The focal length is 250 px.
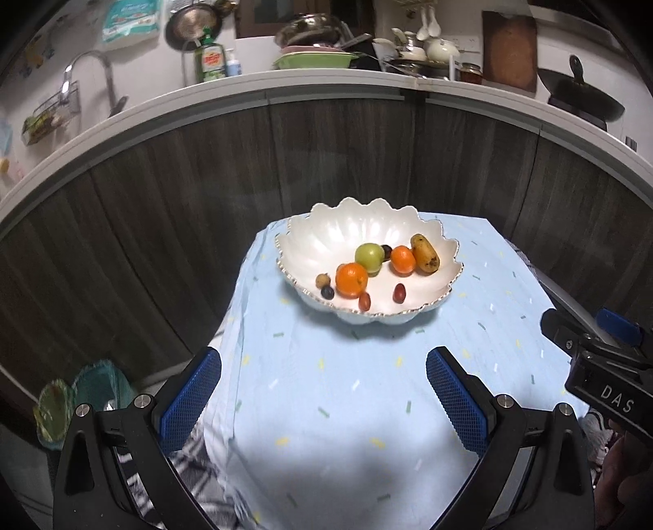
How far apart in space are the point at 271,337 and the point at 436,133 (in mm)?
672

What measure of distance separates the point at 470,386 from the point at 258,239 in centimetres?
47.6

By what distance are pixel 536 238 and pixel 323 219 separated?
50.9cm

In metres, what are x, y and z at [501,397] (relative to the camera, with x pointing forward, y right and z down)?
(0.064, 0.062, 0.042)

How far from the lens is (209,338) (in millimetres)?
710

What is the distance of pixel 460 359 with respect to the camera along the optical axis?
0.28 metres

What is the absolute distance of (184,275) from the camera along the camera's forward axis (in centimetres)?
55.2

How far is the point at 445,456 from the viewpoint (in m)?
0.19

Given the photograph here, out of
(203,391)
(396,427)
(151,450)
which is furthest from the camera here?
(396,427)

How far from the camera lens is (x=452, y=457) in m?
0.19

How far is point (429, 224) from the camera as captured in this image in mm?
414

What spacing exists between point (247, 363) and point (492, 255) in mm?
489

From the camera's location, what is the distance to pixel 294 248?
0.40 metres

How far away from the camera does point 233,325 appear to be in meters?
0.34

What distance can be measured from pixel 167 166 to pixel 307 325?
408mm

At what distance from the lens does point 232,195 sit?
0.51 metres

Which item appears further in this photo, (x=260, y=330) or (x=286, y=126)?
(x=286, y=126)

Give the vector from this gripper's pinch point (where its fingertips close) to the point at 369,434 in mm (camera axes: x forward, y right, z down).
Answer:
(94, 48, 131)

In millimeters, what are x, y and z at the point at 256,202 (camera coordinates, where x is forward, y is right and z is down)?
(549, -155, -172)

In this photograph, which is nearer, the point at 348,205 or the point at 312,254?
the point at 312,254

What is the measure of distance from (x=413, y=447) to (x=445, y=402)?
0.598 feet

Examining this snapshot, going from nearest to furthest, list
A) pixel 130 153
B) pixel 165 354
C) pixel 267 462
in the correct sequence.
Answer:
pixel 267 462
pixel 130 153
pixel 165 354

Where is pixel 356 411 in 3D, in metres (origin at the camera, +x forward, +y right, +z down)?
(0.247, 0.036, 0.148)

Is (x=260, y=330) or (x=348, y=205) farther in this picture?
(x=348, y=205)

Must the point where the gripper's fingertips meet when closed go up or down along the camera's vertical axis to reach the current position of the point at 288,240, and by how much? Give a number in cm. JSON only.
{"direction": "up", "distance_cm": 9.3}

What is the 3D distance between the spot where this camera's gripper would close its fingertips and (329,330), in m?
0.21

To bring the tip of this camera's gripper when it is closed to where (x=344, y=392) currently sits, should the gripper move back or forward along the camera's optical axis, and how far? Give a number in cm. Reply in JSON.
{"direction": "forward", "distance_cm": 13.5}
